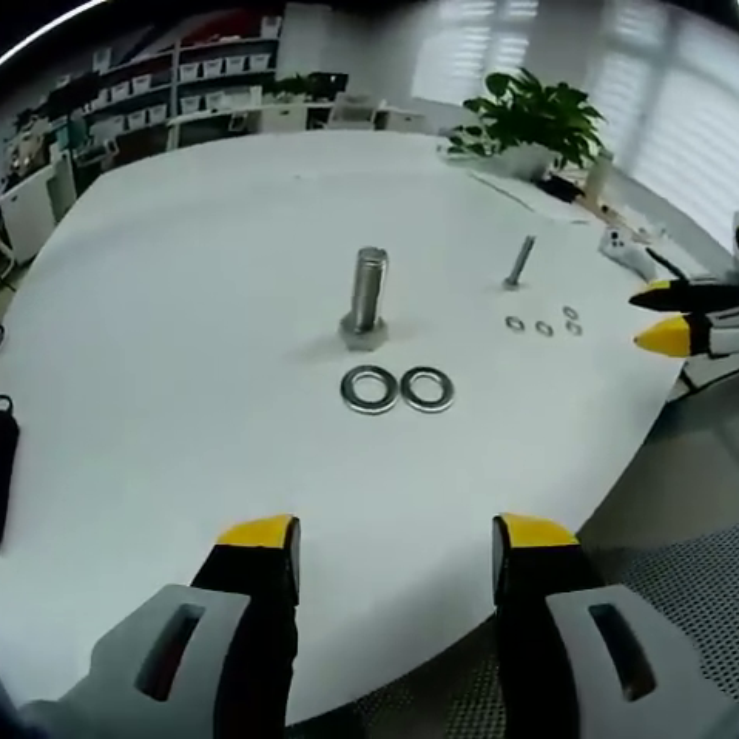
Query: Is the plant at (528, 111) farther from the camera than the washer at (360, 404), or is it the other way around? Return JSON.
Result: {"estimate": "plant"}
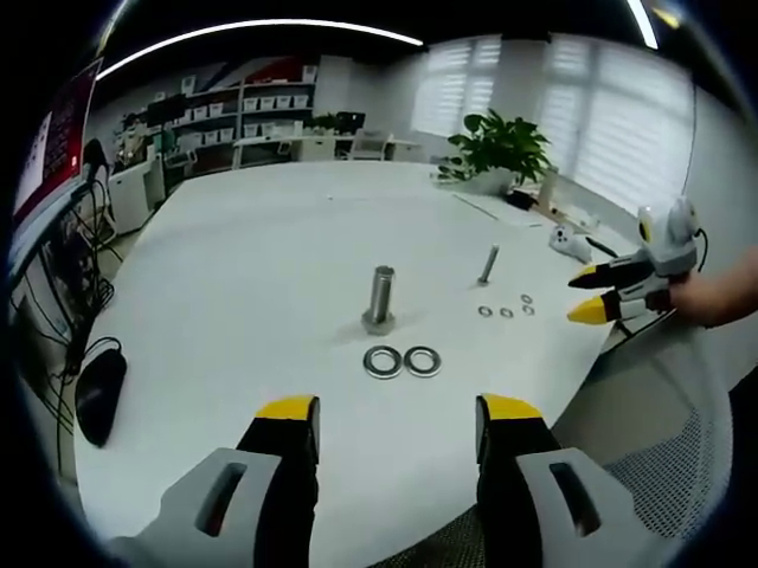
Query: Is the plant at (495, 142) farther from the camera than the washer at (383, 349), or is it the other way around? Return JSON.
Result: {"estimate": "plant"}
